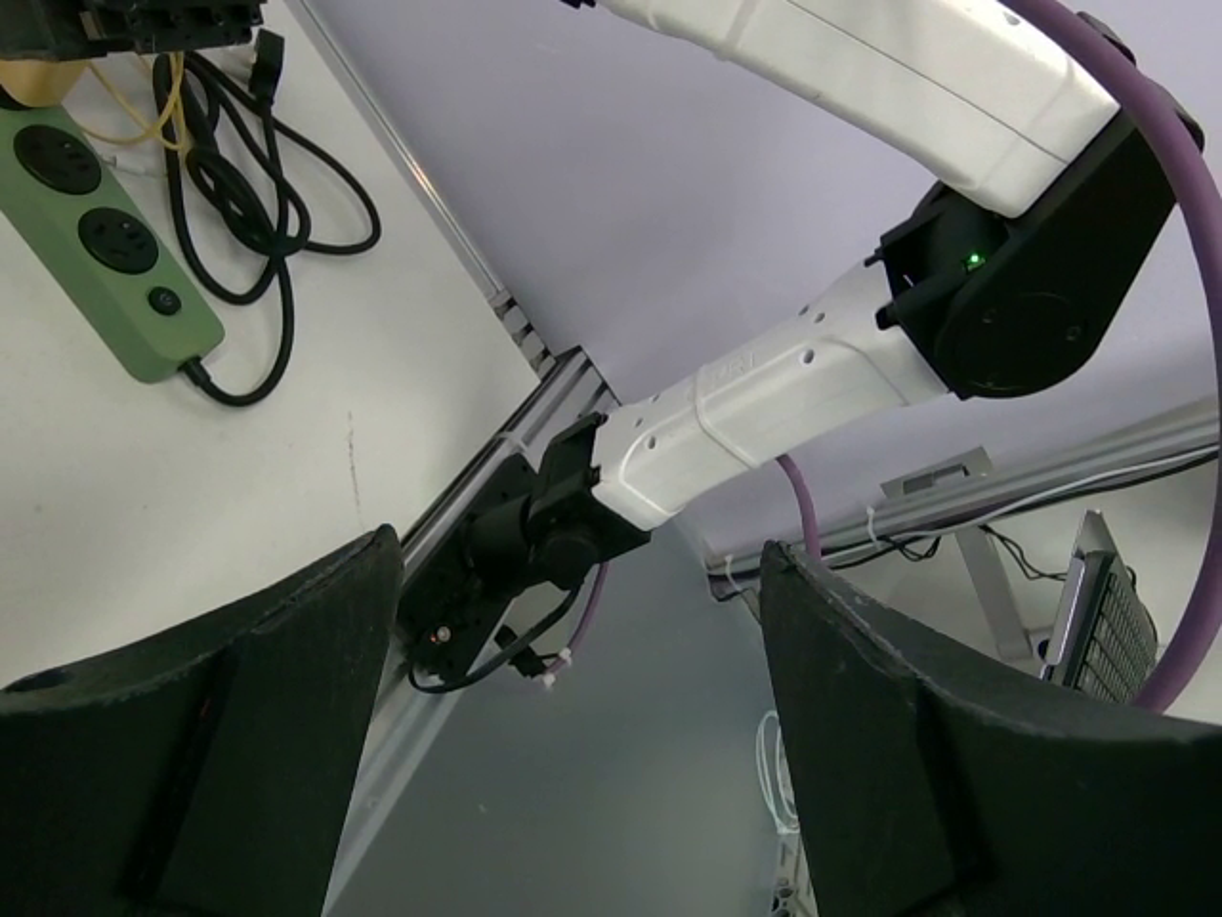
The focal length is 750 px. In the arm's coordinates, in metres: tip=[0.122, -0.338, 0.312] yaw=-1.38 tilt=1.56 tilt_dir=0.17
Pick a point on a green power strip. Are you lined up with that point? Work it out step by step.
Green power strip: at (73, 214)
Where the gripper would land if it went straight down: (1, 785)
Offset right in the image ≈ -0.094 m, ignoring height (the point only appears right of the landing spot because of the viewpoint)
Offset up in the image ≈ 0.242 m
Image right, in the arm's axes = (cos(yaw), sin(yaw)) = (cos(-1.38), sin(-1.38)) = (0.190, -0.982)
Image up, in the arm's axes = (-sin(yaw), cos(yaw)) = (0.982, 0.190)
Move = offset right × image right + offset up × image up = -0.094 × (0.190, -0.982) + 0.242 × (0.982, 0.190) = (0.220, 0.138) m
New position = tip + move = (0.122, -0.338) + (0.220, 0.138) = (0.342, -0.200) m
Length of the move = √(0.220² + 0.138²) = 0.260 m
Lined up (within 0.02 m)? 0.260 ≥ 0.02, so no
